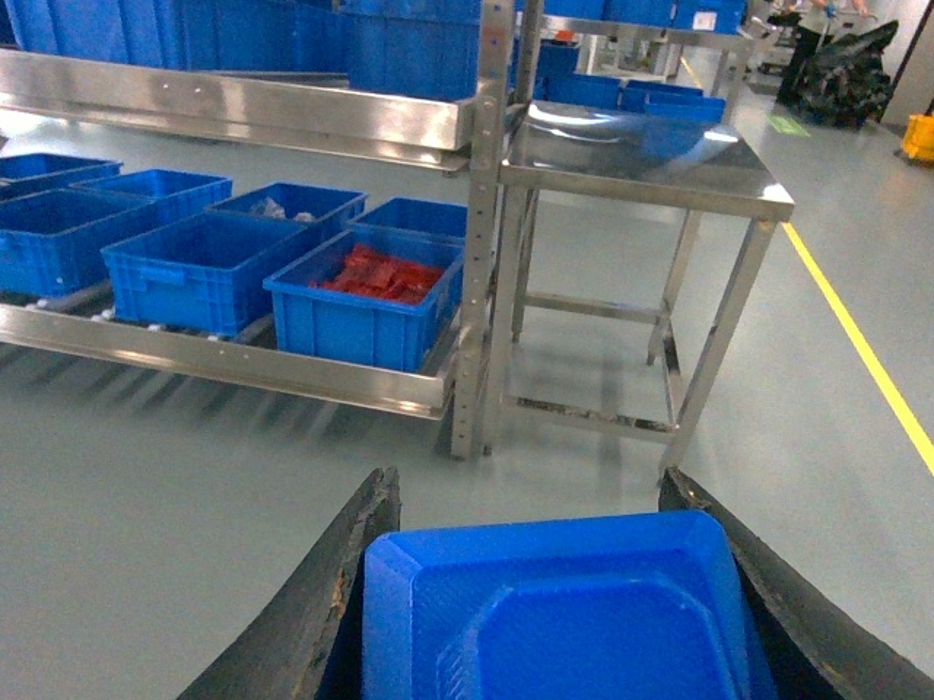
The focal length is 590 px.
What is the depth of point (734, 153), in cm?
133.8
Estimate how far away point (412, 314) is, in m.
1.166
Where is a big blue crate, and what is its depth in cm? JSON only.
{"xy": [326, 324], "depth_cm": 123.6}
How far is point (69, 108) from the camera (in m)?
1.022
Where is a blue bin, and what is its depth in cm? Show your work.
Pixel: (601, 605)
Endpoints: (365, 605), (743, 605)
Apparent size = 743 - 365 = 378 px
True size: about 4.3 cm
Depth = focal length * true size / apparent size = 590 * 4.3 / 378 = 6.7 cm
